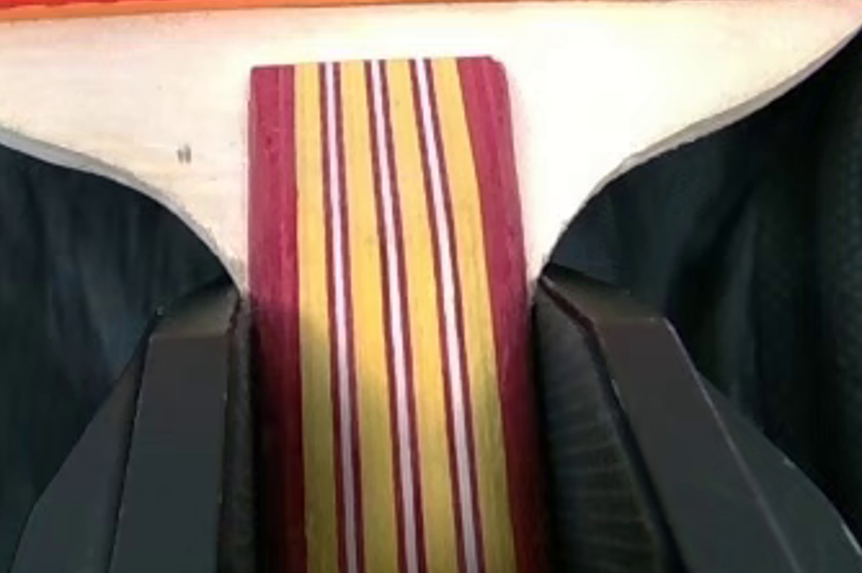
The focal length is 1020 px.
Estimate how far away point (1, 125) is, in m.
0.104
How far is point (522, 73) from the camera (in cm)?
10.2
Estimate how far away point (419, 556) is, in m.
0.078
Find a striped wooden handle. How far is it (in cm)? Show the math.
Location: (388, 280)
Opposite edges: (270, 452), (536, 441)
Span in pixels = √((536 − 270)² + (452 − 441)²) = 266 px
Actual span ≈ 2.2 cm
Depth = focal length × actual span ÷ span in pixels = 1020 × 2.2 ÷ 266 = 8.4 cm
